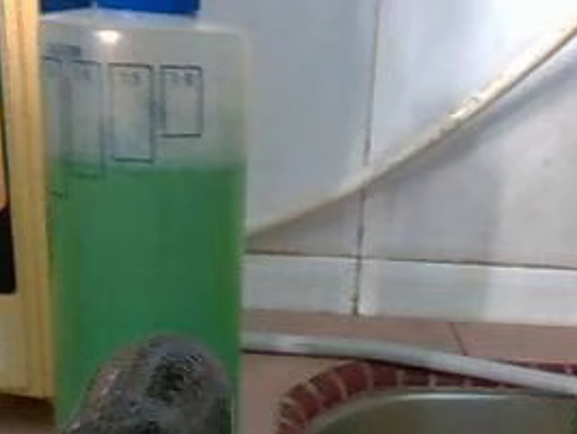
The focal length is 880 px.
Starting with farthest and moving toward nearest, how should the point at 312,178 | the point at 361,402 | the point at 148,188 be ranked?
the point at 312,178
the point at 361,402
the point at 148,188

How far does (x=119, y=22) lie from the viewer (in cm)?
23.4

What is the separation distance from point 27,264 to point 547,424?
0.894 feet

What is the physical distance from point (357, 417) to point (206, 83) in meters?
0.226

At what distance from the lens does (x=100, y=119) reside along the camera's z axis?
0.234 m

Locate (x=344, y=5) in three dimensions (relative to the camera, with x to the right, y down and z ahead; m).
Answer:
(0.031, -0.112, 0.478)

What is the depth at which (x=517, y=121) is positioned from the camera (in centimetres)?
49.3

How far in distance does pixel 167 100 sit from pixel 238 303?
6.7 centimetres

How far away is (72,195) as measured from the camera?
0.794 feet

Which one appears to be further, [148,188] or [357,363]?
[357,363]

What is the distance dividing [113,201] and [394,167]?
0.887 ft

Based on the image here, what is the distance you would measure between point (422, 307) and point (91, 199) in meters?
0.311

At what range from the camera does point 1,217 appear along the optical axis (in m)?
0.318

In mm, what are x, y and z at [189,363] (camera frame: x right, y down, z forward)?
(-11, 16, 97)

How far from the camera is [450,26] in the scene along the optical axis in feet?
1.579

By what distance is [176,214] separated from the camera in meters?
0.241

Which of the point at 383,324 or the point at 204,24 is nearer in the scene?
the point at 204,24

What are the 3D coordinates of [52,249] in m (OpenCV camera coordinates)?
(-0.067, 0.010, 0.255)

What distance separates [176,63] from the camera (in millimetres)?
237

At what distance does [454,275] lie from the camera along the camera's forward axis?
0.511m

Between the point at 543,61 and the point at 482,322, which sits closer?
the point at 543,61

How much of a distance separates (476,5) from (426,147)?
80 mm

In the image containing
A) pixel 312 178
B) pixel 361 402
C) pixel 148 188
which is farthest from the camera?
pixel 312 178
